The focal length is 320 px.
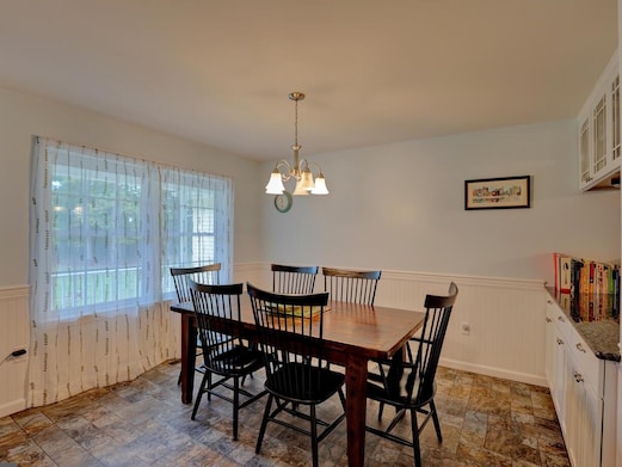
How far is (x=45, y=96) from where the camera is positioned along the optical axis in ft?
8.11

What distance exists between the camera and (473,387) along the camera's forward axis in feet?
9.14

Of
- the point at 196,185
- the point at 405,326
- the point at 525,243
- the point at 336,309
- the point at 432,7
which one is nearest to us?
the point at 432,7

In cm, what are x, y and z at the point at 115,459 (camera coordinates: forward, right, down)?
(189, -114, 132)

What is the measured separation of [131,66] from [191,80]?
347 millimetres

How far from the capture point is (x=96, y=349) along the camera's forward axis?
2.80 meters

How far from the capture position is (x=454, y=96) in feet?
7.67

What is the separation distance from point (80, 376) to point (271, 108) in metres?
2.72

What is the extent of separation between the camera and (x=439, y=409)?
2439 mm

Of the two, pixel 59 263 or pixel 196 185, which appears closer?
pixel 59 263

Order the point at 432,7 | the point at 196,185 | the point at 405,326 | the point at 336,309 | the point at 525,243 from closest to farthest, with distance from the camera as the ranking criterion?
the point at 432,7 < the point at 405,326 < the point at 336,309 < the point at 525,243 < the point at 196,185

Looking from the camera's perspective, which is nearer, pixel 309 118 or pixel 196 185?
pixel 309 118

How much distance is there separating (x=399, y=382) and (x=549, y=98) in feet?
7.57

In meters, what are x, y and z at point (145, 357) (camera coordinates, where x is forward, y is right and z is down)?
(3.12, -1.60, 1.20)

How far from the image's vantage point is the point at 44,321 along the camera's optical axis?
2510 millimetres

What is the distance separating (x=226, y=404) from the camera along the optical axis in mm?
2521

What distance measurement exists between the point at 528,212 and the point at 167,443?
11.1 feet

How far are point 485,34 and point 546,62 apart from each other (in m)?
0.57

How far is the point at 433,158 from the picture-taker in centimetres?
333

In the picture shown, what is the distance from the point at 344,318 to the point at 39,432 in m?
2.14

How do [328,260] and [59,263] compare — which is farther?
[328,260]

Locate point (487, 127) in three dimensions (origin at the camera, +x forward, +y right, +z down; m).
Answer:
(2.99, 1.67, -1.00)

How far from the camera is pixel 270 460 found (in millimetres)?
1872
